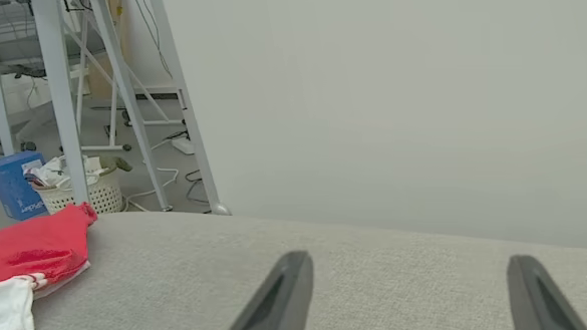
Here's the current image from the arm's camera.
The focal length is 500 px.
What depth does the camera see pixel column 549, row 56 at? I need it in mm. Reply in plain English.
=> Somewhere near 530 mm.
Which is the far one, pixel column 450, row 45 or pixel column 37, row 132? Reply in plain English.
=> Pixel column 37, row 132 lies farther out.
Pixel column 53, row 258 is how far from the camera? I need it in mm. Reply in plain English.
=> About 474 mm from the camera.
